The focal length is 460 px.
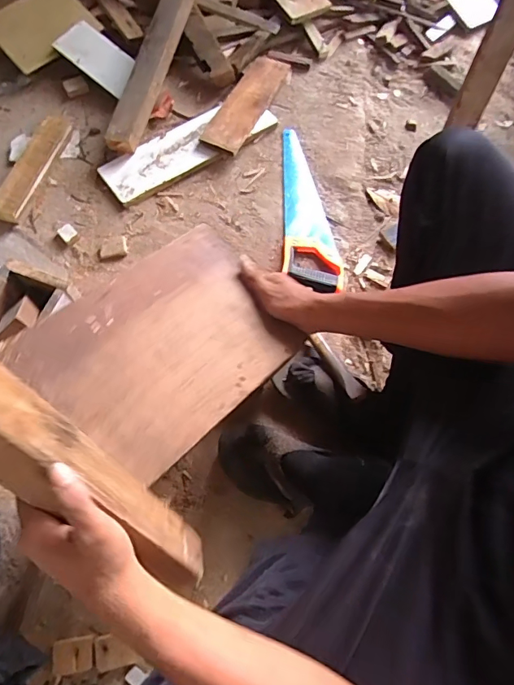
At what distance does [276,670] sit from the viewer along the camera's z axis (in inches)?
14.30

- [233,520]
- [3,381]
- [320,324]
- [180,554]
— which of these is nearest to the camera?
[3,381]

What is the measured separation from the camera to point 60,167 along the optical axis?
3.249 feet

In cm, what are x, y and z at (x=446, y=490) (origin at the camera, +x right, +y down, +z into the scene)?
(17.8, 13.8, 43.6)

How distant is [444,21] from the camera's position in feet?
3.820

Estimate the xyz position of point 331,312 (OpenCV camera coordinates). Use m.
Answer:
(0.093, -0.038, 0.570)

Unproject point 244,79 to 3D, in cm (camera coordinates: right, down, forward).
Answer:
(-3.0, -62.5, 104.9)

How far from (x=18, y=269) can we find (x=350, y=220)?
2.143ft

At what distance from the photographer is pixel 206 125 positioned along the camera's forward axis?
3.316 ft

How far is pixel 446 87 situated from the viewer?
45.11 inches

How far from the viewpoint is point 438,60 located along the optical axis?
1.155 meters

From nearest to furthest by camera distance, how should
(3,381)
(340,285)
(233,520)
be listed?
(3,381) < (233,520) < (340,285)

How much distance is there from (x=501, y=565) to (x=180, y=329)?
40.4 cm

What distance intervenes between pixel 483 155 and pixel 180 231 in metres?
0.580

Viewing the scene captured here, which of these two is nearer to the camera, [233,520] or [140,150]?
[233,520]

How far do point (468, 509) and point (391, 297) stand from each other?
230 millimetres

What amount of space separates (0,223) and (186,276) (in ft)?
1.857

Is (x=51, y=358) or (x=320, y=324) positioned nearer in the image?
(x=51, y=358)

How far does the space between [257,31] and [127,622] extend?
1208mm

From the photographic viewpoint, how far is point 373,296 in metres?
0.536

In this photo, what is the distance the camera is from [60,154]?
3.277ft

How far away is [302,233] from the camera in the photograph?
36.21 inches

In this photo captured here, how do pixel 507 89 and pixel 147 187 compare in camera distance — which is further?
pixel 507 89
